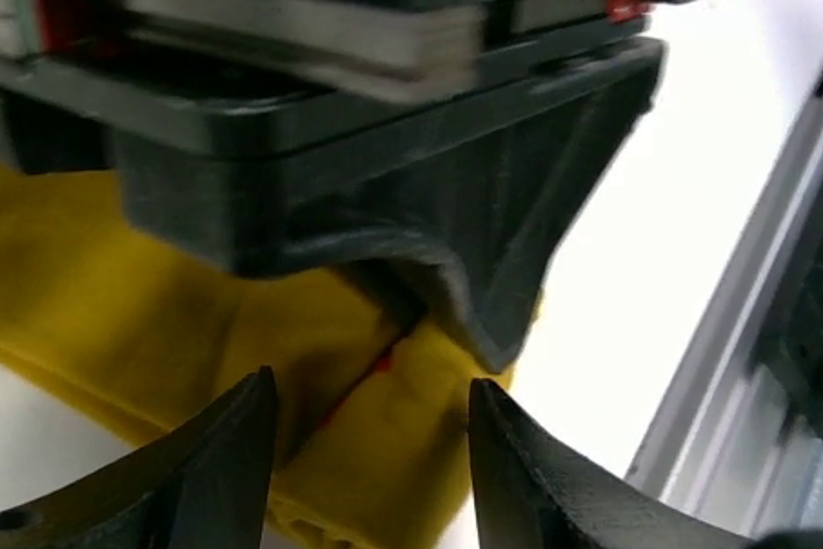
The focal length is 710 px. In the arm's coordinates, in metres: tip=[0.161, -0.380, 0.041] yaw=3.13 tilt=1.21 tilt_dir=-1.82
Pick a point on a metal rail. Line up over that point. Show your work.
Metal rail: at (745, 244)
Going straight down, the gripper lands at: (344, 396)
Error right in the picture ≈ 0.186 m
Error up in the picture ≈ 0.078 m
Picture right, in the arm's axes = (cos(yaw), sin(yaw)) = (cos(3.13), sin(3.13)) = (-1.000, 0.012)
Picture up, in the arm's axes = (-sin(yaw), cos(yaw)) = (-0.012, -1.000)
Move = error right · picture right + error up · picture up = 0.186 · (-1.000, 0.012) + 0.078 · (-0.012, -1.000) = (-0.187, -0.076) m
New position = tip + move = (0.161, -0.380) + (-0.187, -0.076) = (-0.026, -0.456) m
Length of the move = √((-0.187)² + (-0.076)²) = 0.202 m
Lined up already (within 0.02 m)? 0.202 ≥ 0.02, so no
